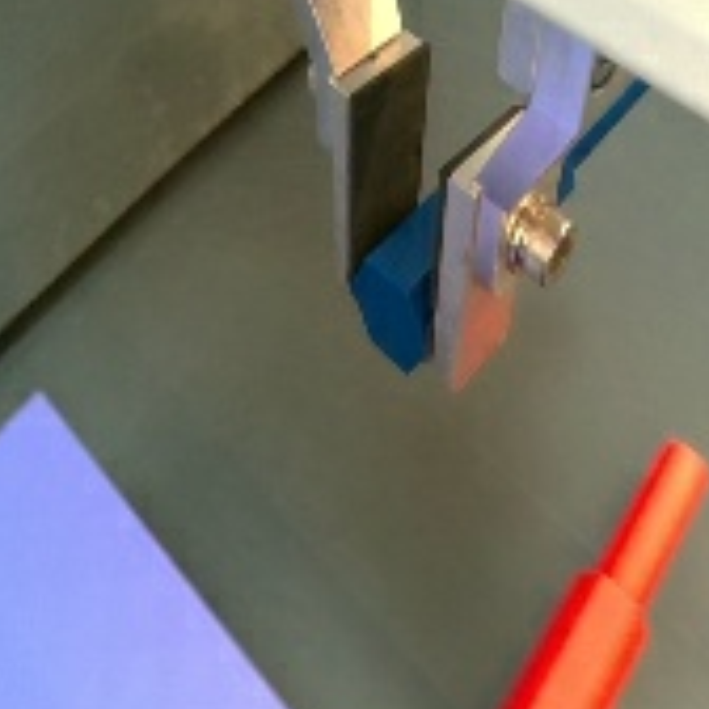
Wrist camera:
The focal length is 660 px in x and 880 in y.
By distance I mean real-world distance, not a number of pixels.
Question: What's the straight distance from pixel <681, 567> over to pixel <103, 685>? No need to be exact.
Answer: Around 7 inches, point to point.

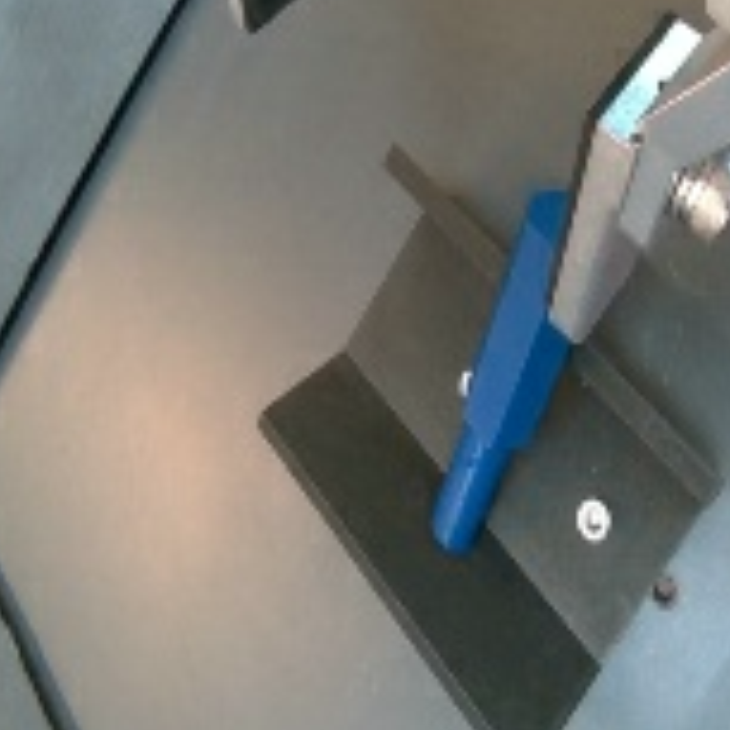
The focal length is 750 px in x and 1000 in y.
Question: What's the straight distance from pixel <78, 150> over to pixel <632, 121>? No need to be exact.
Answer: Around 12 inches, point to point.

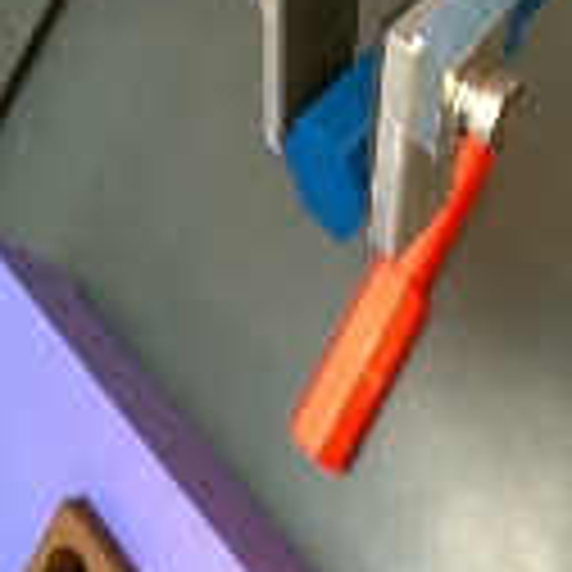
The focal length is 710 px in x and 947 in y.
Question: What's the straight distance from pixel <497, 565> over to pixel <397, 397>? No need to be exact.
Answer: Around 2 inches, point to point.

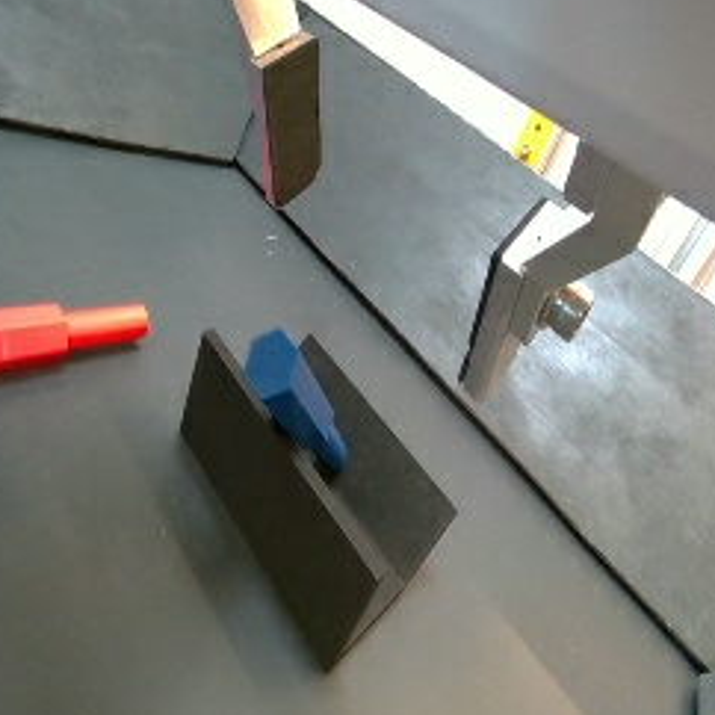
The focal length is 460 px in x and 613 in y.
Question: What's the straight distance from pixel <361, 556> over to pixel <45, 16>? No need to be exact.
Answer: Around 17 inches, point to point.

